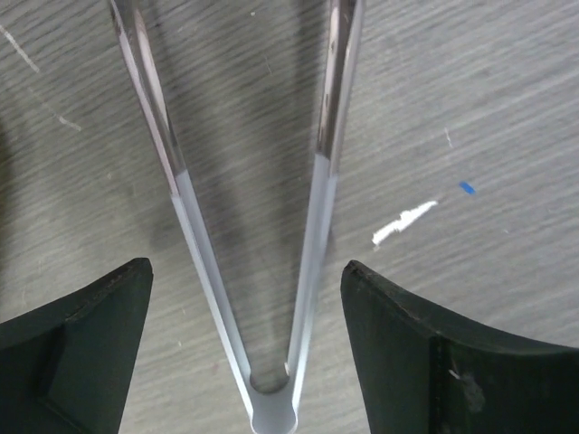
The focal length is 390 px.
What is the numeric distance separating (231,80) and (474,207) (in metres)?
0.107

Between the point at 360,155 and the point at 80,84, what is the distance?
101mm

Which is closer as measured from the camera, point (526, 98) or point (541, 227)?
point (526, 98)

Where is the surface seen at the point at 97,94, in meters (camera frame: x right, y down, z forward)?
(-0.065, -0.041, 0.126)

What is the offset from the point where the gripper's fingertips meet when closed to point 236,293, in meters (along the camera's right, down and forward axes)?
(-0.005, 0.013, 0.020)

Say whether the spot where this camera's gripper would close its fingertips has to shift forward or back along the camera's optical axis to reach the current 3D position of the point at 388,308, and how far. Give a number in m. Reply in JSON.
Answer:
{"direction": "back", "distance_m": 0.046}

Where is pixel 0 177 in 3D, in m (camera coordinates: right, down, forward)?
(-0.106, -0.015, 0.134)

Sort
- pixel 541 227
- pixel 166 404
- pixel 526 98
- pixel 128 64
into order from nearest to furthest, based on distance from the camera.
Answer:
pixel 128 64
pixel 526 98
pixel 541 227
pixel 166 404

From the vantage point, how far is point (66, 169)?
0.135 metres

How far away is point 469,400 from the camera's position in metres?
0.067

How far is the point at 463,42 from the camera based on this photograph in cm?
13.5

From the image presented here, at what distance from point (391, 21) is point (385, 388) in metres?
0.111

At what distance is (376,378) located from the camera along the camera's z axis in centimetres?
11.1

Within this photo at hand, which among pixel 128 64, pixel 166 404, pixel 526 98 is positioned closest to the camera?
pixel 128 64

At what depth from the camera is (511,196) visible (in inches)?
6.43

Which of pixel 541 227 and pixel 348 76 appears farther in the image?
pixel 541 227

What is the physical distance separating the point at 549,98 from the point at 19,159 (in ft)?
0.626

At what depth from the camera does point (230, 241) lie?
15.7cm

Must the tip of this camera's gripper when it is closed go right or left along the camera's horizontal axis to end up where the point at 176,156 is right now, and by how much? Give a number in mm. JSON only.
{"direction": "left", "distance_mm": 23}

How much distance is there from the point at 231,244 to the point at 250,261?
0.011m

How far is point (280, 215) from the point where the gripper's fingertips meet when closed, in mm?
25

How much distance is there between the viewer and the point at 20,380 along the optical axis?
0.204 feet

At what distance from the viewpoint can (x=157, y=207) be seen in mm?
146

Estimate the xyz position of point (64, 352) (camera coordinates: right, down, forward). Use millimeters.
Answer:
(-47, 29, 78)

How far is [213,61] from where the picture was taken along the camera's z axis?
0.416ft

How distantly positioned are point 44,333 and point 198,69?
0.092m
